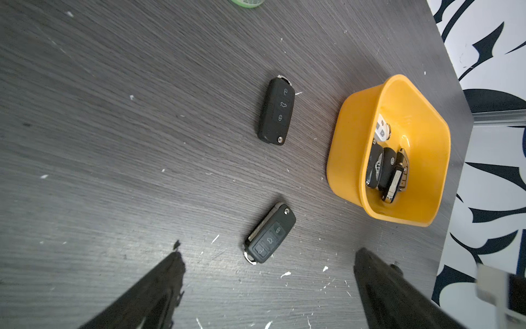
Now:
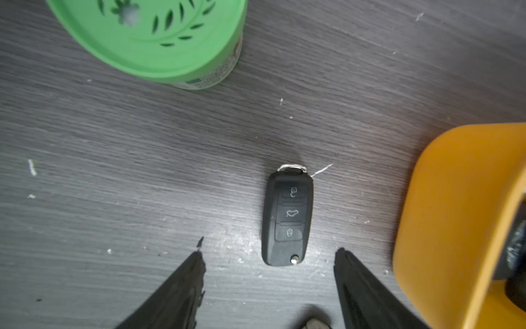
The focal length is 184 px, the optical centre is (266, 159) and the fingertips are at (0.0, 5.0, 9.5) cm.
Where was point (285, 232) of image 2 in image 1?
[278, 116]
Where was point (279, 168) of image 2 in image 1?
[277, 76]
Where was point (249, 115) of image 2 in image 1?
[263, 38]
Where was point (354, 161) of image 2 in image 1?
[313, 96]
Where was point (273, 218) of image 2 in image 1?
[273, 104]
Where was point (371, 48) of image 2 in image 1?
[325, 35]
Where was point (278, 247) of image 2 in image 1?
[272, 126]
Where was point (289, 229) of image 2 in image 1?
[280, 115]
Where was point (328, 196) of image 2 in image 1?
[298, 113]
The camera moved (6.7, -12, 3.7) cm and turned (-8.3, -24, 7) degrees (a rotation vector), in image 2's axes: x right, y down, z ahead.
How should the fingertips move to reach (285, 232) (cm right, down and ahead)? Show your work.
Match in image 1: (278, 116)
Lens distortion: small
Without the rotation = (278, 116) rotated by (8.3, 24, -7) degrees = (357, 72)
Disparity in y = 72 - 232 = -160 px
Pixels from centre = 72 - 159 = -87 px
Depth = (focal length * move down - pixels from centre * move ahead) / disparity = (184 * (-12) - (-87) * 3.7) / (-160) = (-2208 - (-321.9)) / (-160) = -1886.1 / (-160) = 11.8 cm
Right of the camera: about 1.2 cm
Down from the camera: about 4.4 cm
From the fingertips = (right, down, depth) - fingertips = (1.2, 4.4, 11.8) - (0.0, 5.0, 9.5) = (1.2, -0.6, 2.3) cm
Would closing now pinch that exact spot? no
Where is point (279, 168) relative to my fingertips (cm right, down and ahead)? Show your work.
Match in image 1: (277, 76)
Lens distortion: small
Without the rotation = (277, 76) rotated by (8.3, 24, -7) degrees = (351, 23)
Disparity in y = 23 - 168 = -145 px
Pixels from centre = 23 - 159 = -136 px
Depth = (focal length * move down - pixels from centre * move ahead) / disparity = (184 * (-12) - (-136) * 3.7) / (-145) = (-2208 - (-503.2)) / (-145) = -1704.8 / (-145) = 11.8 cm
Right of the camera = (x - centre x) * depth / focal length = (279 - 266) * 11.8 / 184 = 0.8 cm
Down from the camera = (y - centre y) * depth / focal length = (168 - 159) * 11.8 / 184 = 0.6 cm
From the fingertips = (right, down, depth) - fingertips = (0.8, 0.6, 11.8) - (0.0, 5.0, 9.5) = (0.8, -4.4, 2.3) cm
Would closing now pinch that exact spot? no
